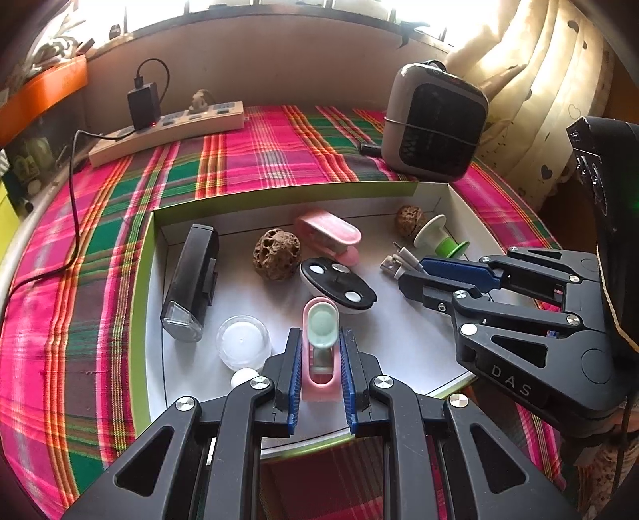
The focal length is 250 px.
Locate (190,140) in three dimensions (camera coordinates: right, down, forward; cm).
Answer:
(-17.4, -17.8, 26.5)

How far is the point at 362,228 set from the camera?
0.619 ft

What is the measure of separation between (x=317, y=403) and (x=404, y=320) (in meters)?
0.074

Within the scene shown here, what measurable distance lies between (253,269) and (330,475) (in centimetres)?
12.9

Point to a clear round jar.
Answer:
[243, 341]

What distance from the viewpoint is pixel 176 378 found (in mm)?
106

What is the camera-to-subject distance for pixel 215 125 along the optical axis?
273 mm

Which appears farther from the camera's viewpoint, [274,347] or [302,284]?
[302,284]

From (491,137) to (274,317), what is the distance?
632 millimetres

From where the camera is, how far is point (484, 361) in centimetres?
7.5

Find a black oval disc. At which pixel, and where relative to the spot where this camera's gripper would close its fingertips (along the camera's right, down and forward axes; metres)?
(338, 284), offset (0.010, -0.028, 0.000)

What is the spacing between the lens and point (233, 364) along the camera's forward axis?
0.343 ft

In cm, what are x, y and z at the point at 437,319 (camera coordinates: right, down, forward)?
(7.9, 3.1, 15.0)

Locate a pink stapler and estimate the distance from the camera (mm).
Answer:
(329, 234), 148 mm

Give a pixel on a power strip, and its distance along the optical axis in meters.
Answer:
(167, 128), 0.247 meters

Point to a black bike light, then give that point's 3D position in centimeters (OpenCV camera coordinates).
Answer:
[191, 280], at (-6.6, 0.4, 11.5)

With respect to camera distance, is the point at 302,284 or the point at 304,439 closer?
the point at 304,439

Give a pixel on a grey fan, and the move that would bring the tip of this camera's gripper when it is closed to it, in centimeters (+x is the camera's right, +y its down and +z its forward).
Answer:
(435, 124), offset (11.9, -18.7, 7.0)

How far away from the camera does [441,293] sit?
0.124 metres

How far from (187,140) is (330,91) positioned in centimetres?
31.6

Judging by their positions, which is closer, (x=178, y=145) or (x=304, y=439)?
(x=304, y=439)

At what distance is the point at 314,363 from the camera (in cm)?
10.4

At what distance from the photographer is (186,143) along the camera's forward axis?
0.855ft
